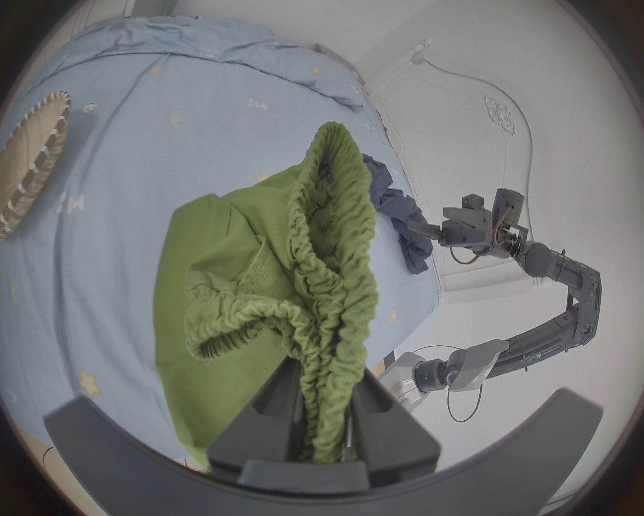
| pixel (442, 326) distance from viewpoint | 702 millimeters. |
| pixel (284, 154) behind pixel (474, 224) (depth) | 165 millimeters. |
| pixel (211, 142) distance from viewpoint | 248 millimeters. |
| Distance (pixel (474, 224), pixel (423, 263)) | 351 millimeters. |
| depth to pixel (374, 252) | 445 millimeters. |
| pixel (201, 176) z distance from camera | 230 millimeters. |
| lens-to-pixel (423, 263) distance | 501 millimeters. |
